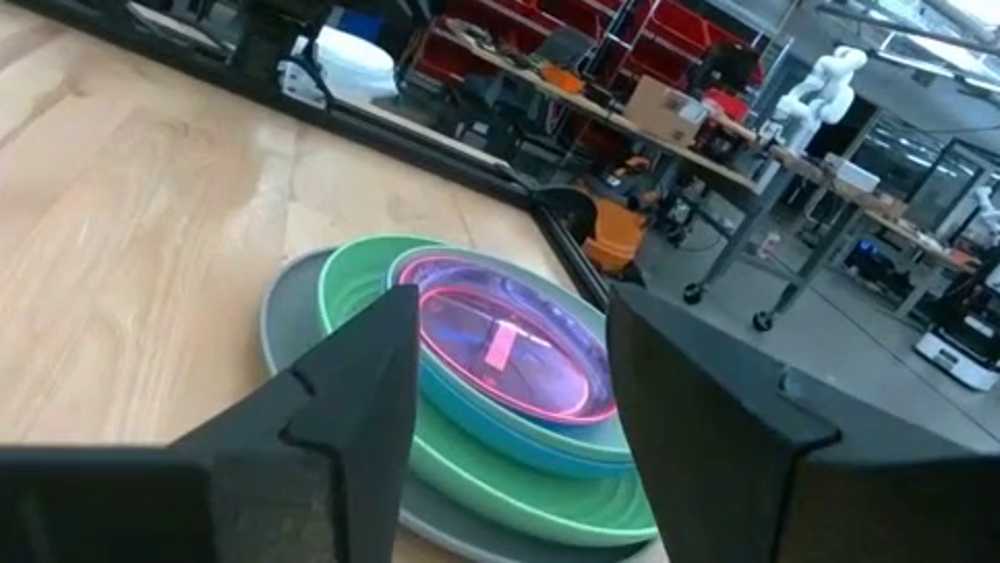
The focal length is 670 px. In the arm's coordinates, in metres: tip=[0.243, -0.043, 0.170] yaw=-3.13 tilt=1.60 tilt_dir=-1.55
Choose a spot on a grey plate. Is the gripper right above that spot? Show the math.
Grey plate: pixel (458, 530)
Going straight down, the gripper lands: below the picture
Gap right in the picture ≈ 0.076 m
Gap up in the picture ≈ 0.130 m
Picture right, in the arm's axes = (cos(yaw), sin(yaw)) = (cos(-3.13), sin(-3.13)) = (-1.000, -0.012)
Picture up, in the arm's axes = (-sin(yaw), cos(yaw)) = (0.012, -1.000)
Move = gap right × picture right + gap up × picture up = 0.076 × (-1.000, -0.012) + 0.130 × (0.012, -1.000) = (-0.074, -0.131) m
Goal = tip + move = (0.243, -0.043) + (-0.074, -0.131) = (0.169, -0.174) m
Length of the move = √((-0.074)² + (-0.131)²) = 0.150 m
Lined up (within 0.02 m)? 0.150 ≥ 0.02, so no
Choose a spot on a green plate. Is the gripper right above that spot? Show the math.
Green plate: pixel (578, 512)
Going straight down, the gripper lands: below the picture
Gap right in the picture ≈ 0.133 m
Gap up in the picture ≈ 0.154 m
Picture right, in the arm's axes = (cos(yaw), sin(yaw)) = (cos(-3.13), sin(-3.13)) = (-1.000, -0.012)
Picture up, in the arm's axes = (-sin(yaw), cos(yaw)) = (0.012, -1.000)
Move = gap right × picture right + gap up × picture up = 0.133 × (-1.000, -0.012) + 0.154 × (0.012, -1.000) = (-0.131, -0.156) m
Goal = tip + move = (0.243, -0.043) + (-0.131, -0.156) = (0.112, -0.199) m
Length of the move = √((-0.131)² + (-0.156)²) = 0.204 m
Lined up (within 0.02 m)? 0.204 ≥ 0.02, so no
